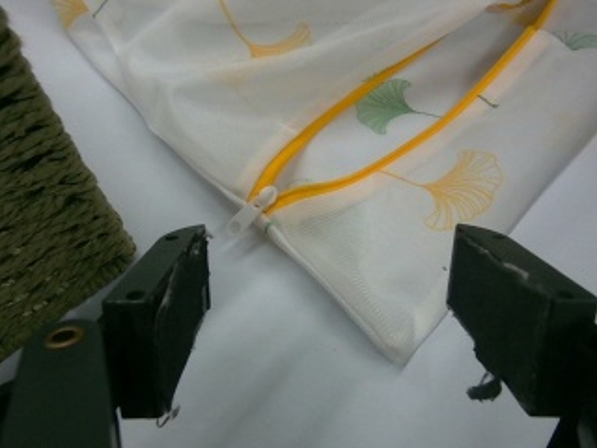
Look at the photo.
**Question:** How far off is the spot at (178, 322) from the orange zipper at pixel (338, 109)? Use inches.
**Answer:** 7.2

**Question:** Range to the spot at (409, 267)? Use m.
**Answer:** 0.179

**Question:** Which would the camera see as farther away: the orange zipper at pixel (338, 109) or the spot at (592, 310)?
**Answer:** orange zipper at pixel (338, 109)

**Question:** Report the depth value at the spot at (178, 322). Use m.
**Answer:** 0.082

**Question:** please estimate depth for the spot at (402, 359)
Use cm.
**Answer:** 15.6

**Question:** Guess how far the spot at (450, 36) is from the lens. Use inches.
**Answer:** 11.7

